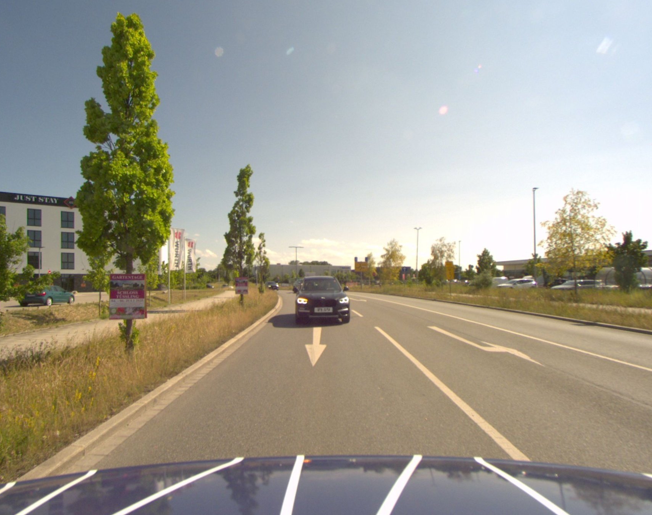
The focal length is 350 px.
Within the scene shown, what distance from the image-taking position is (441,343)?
8.62m

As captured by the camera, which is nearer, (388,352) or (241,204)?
(388,352)

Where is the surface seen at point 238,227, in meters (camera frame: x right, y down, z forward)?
(-4.38, -1.47, 16.83)

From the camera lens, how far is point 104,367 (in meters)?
5.92

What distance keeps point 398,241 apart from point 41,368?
5412cm

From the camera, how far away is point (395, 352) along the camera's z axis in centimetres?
765

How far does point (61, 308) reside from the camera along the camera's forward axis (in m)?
21.0

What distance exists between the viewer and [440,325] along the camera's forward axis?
1176cm

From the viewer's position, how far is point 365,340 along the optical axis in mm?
9124

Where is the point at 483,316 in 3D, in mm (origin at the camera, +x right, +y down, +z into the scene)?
(6640, 2558, 15238)

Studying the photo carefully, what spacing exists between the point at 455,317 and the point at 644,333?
18.0 feet

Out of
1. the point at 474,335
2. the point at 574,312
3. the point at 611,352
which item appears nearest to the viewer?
the point at 611,352

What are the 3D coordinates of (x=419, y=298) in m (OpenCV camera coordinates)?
(7.30, 3.33, 28.19)

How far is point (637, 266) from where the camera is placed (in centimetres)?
2604

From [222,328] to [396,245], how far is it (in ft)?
162

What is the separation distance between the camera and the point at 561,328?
467 inches

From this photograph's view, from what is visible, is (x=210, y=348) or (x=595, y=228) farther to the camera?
(x=595, y=228)

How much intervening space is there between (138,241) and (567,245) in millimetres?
26276

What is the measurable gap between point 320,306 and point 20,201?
190 ft

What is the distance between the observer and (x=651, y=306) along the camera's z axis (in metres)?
16.7

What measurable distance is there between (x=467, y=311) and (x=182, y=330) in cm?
1352

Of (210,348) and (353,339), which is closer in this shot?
(210,348)

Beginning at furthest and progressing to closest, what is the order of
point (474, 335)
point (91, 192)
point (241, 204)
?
point (241, 204)
point (474, 335)
point (91, 192)
